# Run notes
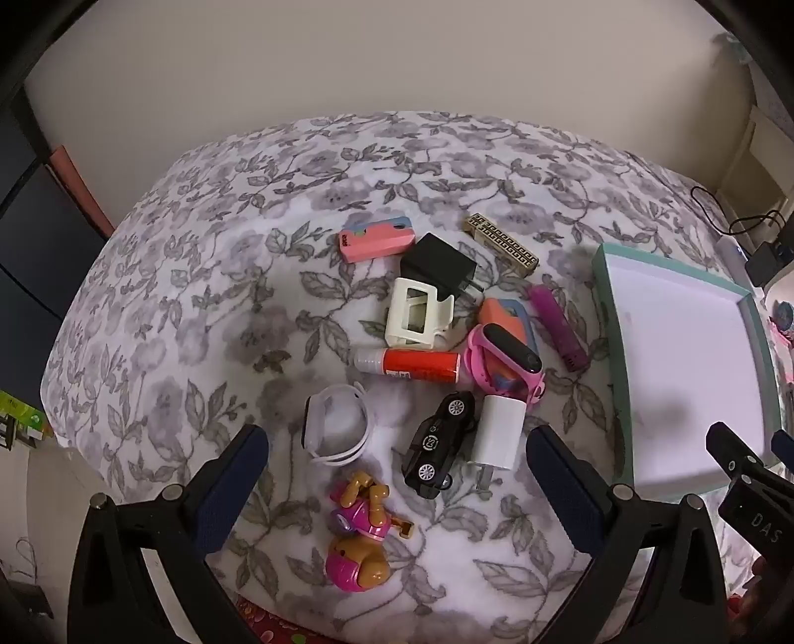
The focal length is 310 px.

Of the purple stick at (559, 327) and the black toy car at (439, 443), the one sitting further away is the purple stick.
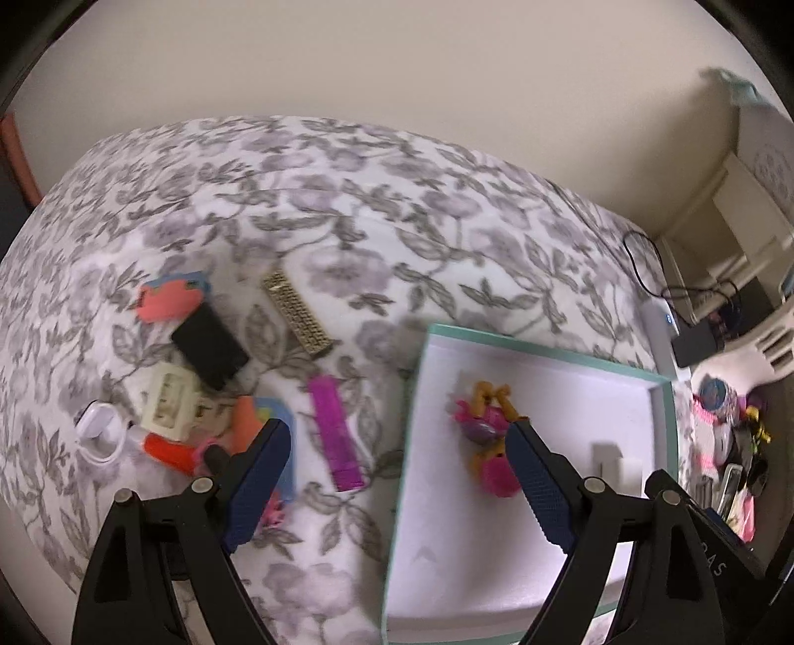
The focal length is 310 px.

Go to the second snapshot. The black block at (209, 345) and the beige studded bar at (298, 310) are 73mm apart.
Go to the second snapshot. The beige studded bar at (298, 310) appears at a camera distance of 223mm.
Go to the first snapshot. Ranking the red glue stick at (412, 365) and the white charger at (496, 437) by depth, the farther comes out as the red glue stick.
